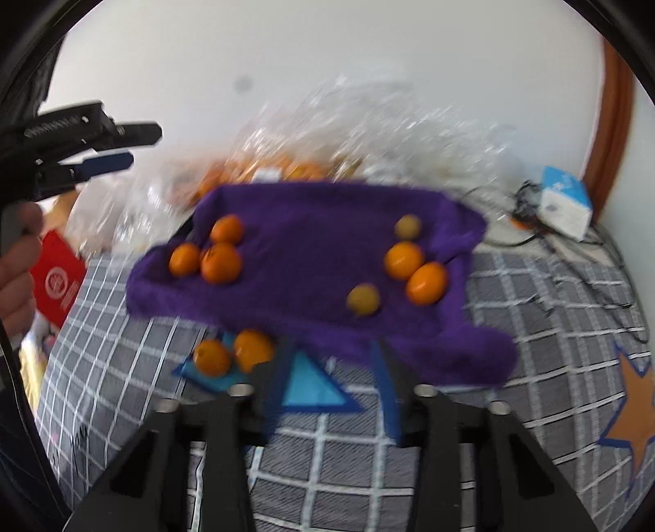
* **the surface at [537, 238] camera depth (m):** 0.25
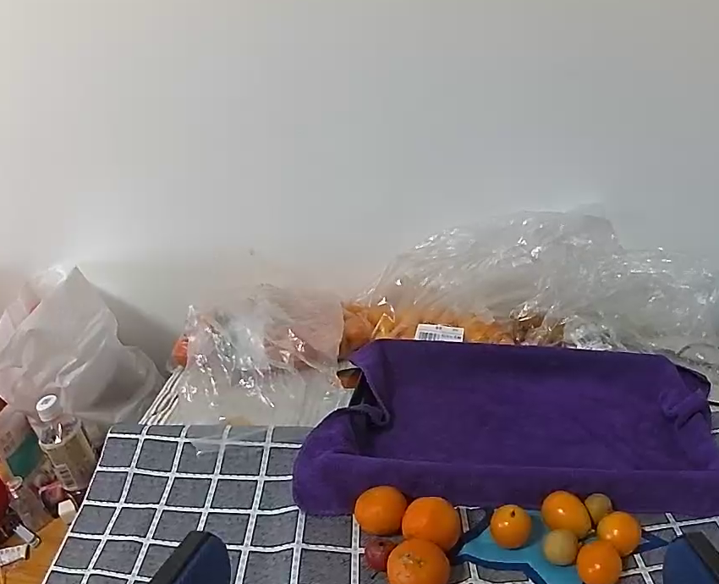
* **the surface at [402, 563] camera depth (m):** 0.30
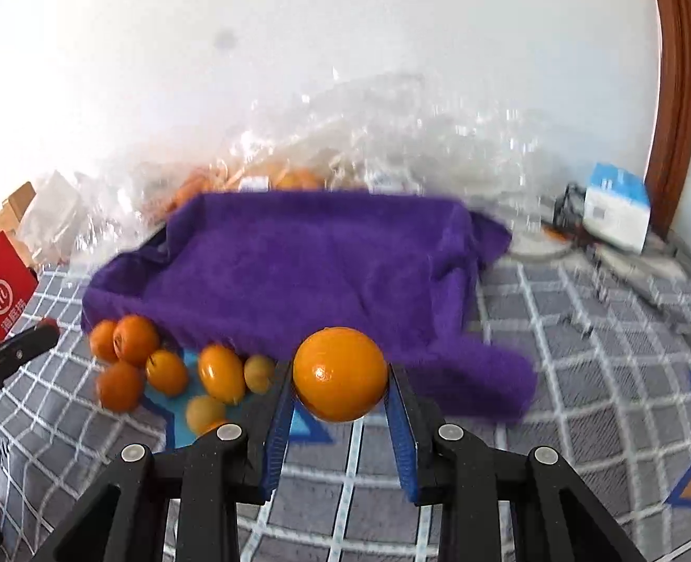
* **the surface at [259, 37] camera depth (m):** 0.36
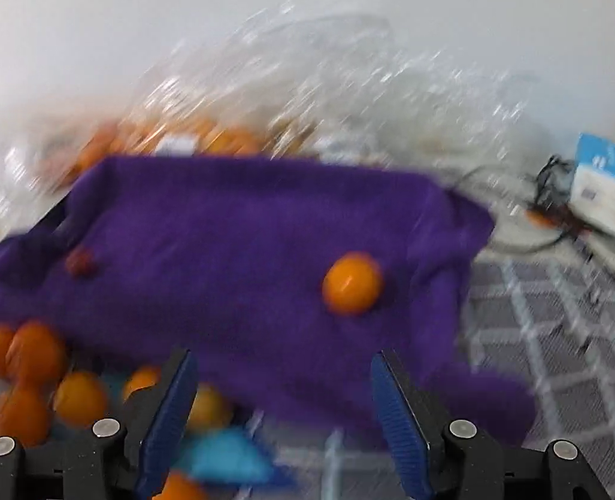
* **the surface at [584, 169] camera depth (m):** 0.29
